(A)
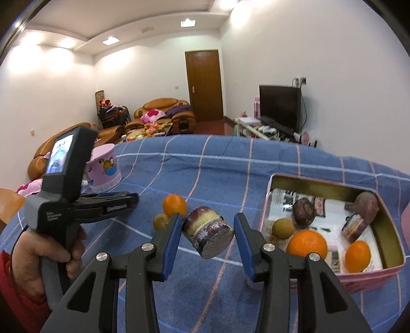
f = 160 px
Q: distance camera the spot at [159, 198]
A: 0.26 meters.
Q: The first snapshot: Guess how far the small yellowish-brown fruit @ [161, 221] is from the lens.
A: 0.19 meters.
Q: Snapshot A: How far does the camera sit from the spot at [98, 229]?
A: 0.20 meters.
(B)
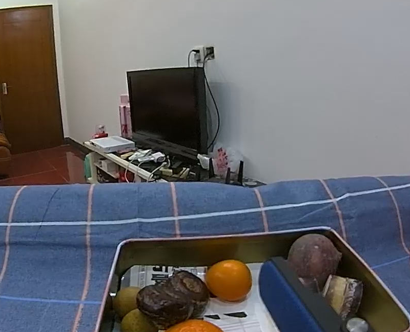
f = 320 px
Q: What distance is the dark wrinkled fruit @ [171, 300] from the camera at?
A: 0.19 meters.
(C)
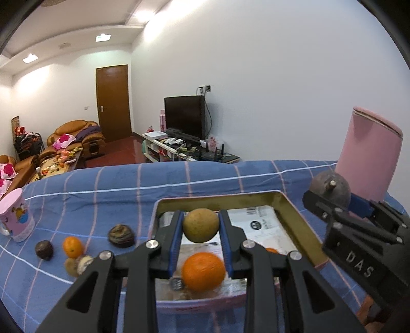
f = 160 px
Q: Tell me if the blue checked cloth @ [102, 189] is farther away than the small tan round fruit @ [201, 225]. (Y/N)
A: Y.
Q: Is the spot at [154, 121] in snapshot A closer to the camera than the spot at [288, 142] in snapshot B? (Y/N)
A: N.
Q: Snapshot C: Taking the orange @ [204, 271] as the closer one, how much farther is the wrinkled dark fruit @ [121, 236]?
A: 0.06 meters.
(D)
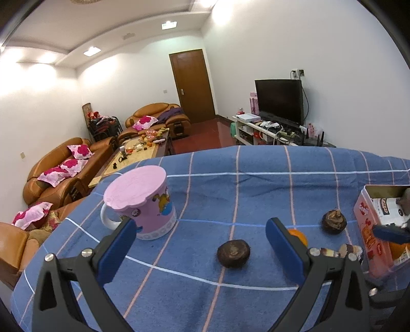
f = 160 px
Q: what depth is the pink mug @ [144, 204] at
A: 0.18 meters.
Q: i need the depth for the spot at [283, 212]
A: 0.21 meters.
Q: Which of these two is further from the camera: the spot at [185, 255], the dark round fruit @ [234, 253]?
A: The spot at [185, 255].
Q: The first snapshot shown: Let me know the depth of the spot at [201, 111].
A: 4.11 meters.
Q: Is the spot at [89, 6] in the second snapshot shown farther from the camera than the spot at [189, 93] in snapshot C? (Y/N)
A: Y.
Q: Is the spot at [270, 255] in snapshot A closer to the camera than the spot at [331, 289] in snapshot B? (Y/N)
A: Y.
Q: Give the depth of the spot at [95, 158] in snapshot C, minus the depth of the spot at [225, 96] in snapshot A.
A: -1.29 meters.
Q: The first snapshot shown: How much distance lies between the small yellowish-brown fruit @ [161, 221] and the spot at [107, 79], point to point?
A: 4.90 meters.
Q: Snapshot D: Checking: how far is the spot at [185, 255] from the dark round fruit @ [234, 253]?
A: 0.07 meters.
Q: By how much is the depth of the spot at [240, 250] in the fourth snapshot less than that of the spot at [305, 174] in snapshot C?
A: 0.13 meters.
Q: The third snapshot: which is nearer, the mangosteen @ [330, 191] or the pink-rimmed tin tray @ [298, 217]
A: The mangosteen.
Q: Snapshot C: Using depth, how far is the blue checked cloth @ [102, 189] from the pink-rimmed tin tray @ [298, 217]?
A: 0.33 meters.
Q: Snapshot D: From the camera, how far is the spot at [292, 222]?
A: 0.19 meters.
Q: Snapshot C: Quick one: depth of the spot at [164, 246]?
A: 0.08 meters.
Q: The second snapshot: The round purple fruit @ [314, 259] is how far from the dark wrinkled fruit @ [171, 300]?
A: 0.13 meters.
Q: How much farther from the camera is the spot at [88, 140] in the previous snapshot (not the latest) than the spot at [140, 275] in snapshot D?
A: 2.30 meters.
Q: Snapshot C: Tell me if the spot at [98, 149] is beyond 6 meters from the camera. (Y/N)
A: N.
